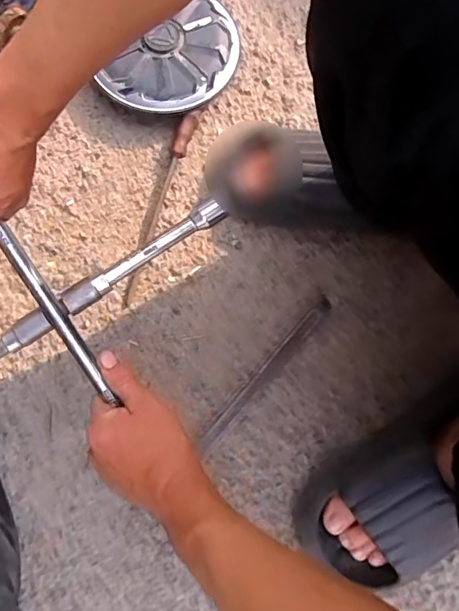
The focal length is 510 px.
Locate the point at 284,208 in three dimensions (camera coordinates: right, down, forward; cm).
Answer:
(6.2, -12.3, 61.1)

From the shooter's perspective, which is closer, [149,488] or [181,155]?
[149,488]

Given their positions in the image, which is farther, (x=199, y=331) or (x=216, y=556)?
(x=199, y=331)

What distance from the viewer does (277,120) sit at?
0.67m

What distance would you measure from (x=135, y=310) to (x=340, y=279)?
0.831 feet

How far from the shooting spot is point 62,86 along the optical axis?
31.6 centimetres

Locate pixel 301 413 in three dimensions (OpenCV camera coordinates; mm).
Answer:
(75, 108, 632)

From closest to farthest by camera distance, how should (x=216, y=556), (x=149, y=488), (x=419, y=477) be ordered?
(x=216, y=556), (x=149, y=488), (x=419, y=477)

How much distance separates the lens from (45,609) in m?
0.57

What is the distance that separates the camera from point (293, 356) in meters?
0.63

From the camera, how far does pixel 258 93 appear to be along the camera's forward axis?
2.184 ft

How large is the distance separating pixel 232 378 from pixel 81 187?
295mm

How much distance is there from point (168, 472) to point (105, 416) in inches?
2.82

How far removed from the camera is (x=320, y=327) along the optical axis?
0.64m

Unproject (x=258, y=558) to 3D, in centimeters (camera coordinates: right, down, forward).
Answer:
(1.3, 14.2, 35.0)

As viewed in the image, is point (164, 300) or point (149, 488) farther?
point (164, 300)

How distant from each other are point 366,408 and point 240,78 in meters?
0.44

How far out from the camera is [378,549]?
1.962 feet

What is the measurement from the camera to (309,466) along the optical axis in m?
0.62

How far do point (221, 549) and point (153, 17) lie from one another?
341 millimetres

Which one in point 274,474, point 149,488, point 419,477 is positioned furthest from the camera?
point 274,474

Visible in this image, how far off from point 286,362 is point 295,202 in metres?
0.18

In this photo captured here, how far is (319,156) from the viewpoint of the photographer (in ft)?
1.94
